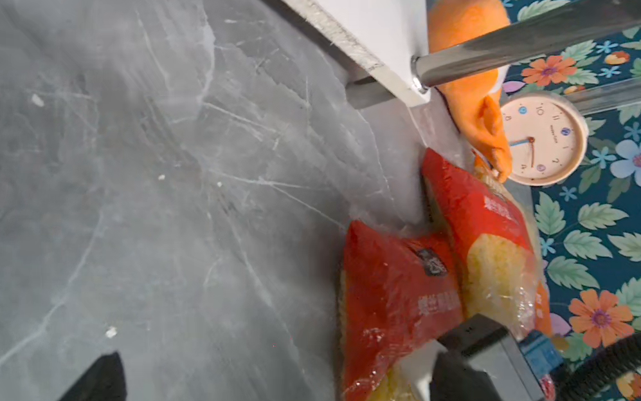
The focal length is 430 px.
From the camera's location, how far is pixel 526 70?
2.689 feet

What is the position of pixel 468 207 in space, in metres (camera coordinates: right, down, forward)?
(0.140, 0.003, 0.436)

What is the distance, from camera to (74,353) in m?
0.19

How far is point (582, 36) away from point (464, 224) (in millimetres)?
191

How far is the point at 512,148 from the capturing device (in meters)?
0.65

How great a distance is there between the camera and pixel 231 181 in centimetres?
26.6

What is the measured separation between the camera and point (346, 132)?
376 millimetres

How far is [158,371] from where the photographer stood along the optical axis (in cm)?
21.8

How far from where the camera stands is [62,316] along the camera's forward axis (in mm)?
184

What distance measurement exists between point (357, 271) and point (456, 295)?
0.12 m

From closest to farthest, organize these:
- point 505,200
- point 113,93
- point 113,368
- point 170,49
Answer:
point 113,368
point 113,93
point 170,49
point 505,200

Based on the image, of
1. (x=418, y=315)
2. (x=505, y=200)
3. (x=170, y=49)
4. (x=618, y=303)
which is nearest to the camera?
(x=170, y=49)

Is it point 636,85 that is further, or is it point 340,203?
point 636,85

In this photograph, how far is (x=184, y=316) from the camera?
0.761 feet

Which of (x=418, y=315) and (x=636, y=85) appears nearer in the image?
(x=418, y=315)

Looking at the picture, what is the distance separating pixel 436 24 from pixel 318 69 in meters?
0.20

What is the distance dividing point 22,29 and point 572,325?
0.89m

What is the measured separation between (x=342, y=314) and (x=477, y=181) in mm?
219

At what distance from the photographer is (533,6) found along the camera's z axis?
67.9 cm

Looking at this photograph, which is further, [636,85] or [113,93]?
[636,85]

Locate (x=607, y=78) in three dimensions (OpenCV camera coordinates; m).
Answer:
(0.529, -0.217, 0.825)

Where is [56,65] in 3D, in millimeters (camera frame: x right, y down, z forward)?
(-125, -60, 186)

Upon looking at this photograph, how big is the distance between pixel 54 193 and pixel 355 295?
0.686ft
